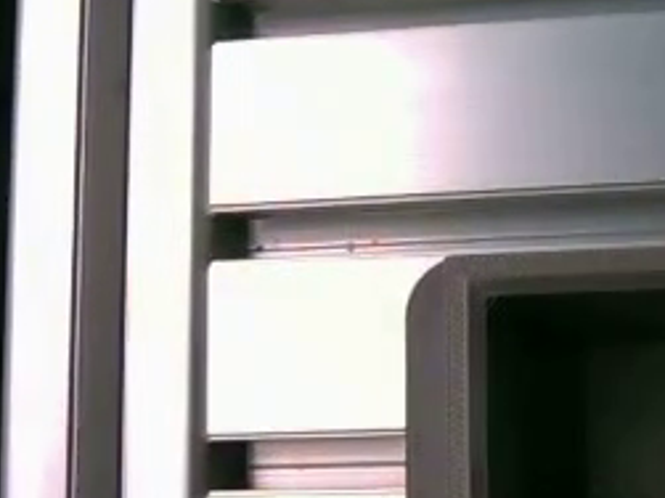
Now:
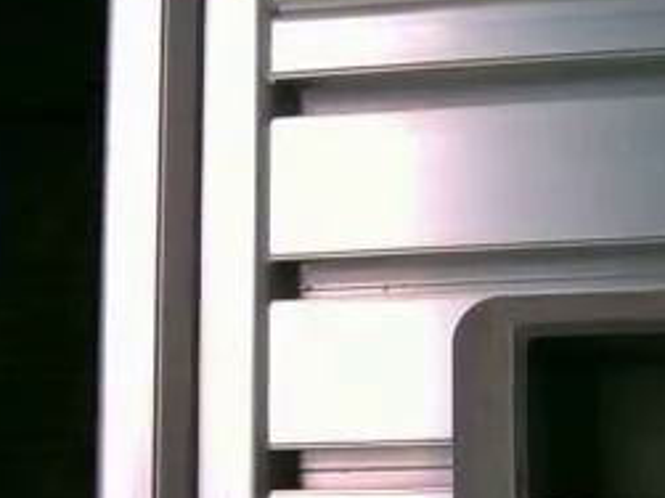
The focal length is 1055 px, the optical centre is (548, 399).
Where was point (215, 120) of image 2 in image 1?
[145, 43]
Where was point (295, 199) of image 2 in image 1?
[239, 138]
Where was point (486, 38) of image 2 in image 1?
out of view
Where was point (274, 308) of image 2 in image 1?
[213, 270]
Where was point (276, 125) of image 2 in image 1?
[219, 50]
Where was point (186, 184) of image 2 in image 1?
[111, 123]
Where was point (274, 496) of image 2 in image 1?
out of view
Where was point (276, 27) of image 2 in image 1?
out of view
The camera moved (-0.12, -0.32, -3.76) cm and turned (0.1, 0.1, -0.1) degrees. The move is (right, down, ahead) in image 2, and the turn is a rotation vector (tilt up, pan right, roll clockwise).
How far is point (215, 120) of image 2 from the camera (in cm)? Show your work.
In image 1: (145, 43)
Lens distortion: small
Without the rotation = (145, 43) rotated by (-0.1, -0.1, 0.1) degrees = (144, 44)
Parallax in y = 44 - 120 = -76 px
Pixels from centre = 44 - 399 = -355 px
Depth = (focal length * move down - pixels from centre * move ahead) / parallax = (1055 * (-0.32) - (-355) * (-3.76)) / (-76) = (-337.6 - 1334.8) / (-76) = -1672.4 / (-76) = 22.0 cm
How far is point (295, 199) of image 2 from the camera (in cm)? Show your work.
In image 1: (239, 138)
Lens distortion: small
Without the rotation = (239, 138) rotated by (-0.1, -0.1, 0.1) degrees = (238, 139)
Parallax in y = 139 - 199 = -60 px
Pixels from centre = 139 - 399 = -260 px
Depth = (focal length * move down - pixels from centre * move ahead) / parallax = (1055 * (-0.32) - (-260) * (-3.76)) / (-60) = (-337.6 - 977.6) / (-60) = -1315.2 / (-60) = 21.9 cm
